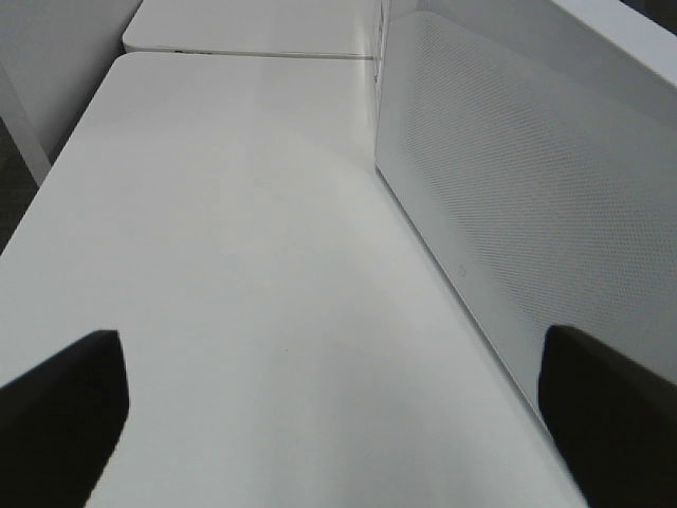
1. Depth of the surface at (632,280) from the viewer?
Approx. 0.230 metres
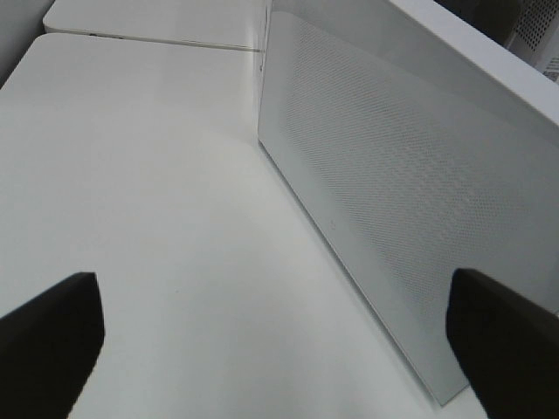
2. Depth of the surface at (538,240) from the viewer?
Approx. 0.224 metres
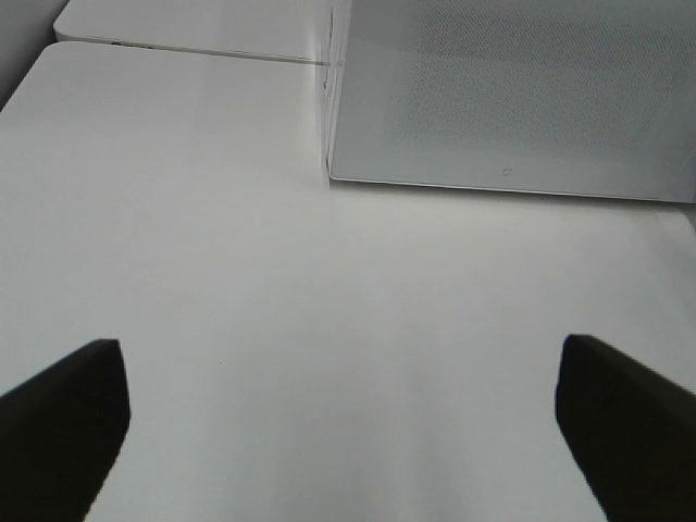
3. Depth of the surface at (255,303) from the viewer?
Approx. 0.425 metres
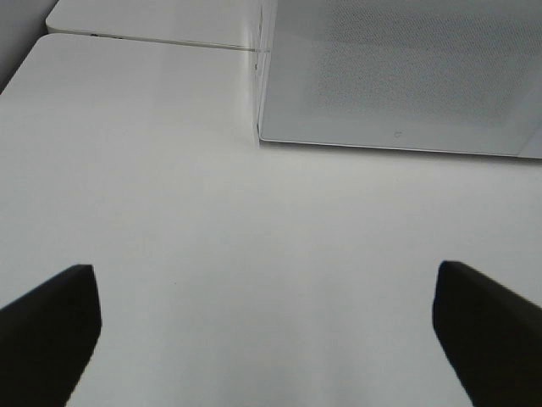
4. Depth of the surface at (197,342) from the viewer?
Approx. 0.280 metres
